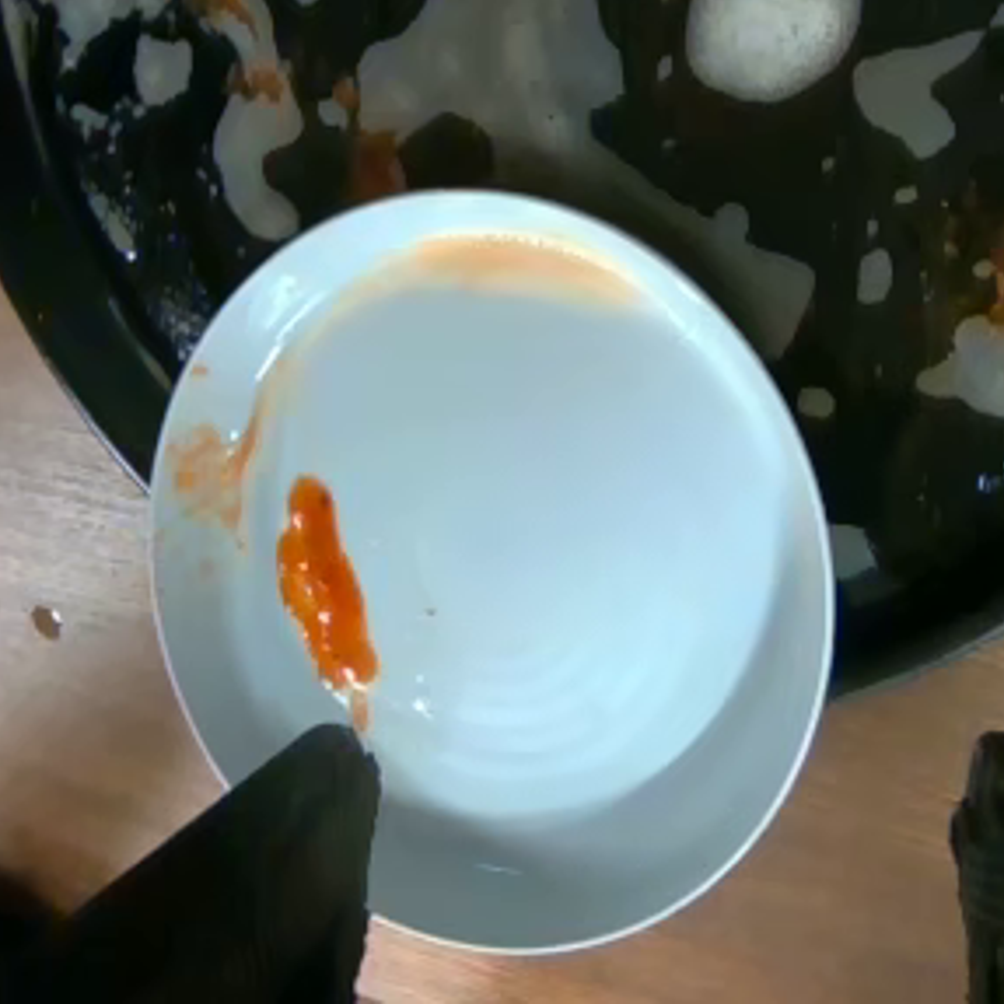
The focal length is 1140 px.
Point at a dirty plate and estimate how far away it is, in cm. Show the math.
Location: (495, 564)
Edge pixels: (217, 319), (774, 809)
Apparent span = √((774 − 217)² + (809 − 319)²) = 742 px
Actual span ≈ 18.6 cm
Distance from the camera = focal length × actual span / apparent span = 1140 × 18.6 / 742 = 28.6 cm
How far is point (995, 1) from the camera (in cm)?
23.4
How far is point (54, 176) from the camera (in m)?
0.332
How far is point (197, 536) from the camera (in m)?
0.315
